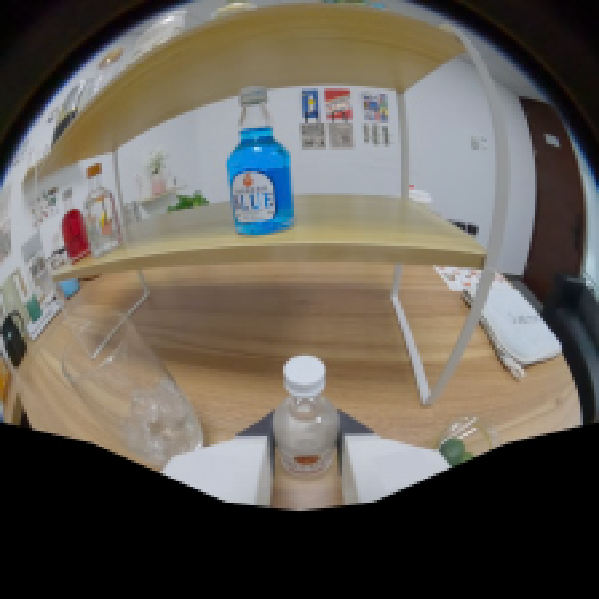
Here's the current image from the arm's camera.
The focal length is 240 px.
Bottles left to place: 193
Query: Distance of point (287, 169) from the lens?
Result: 4.8 inches
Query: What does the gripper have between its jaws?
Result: It has a small clear bottle with a white cap between its jaws.
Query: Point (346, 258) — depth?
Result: 4.7 inches
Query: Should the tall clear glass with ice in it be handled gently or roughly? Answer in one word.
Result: Gently
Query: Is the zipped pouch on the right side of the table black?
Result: No, it's whitish.
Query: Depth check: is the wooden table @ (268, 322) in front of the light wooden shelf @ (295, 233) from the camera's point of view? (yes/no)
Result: no
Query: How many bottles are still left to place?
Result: 193 bottles
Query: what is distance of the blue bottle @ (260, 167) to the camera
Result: 4.4 inches
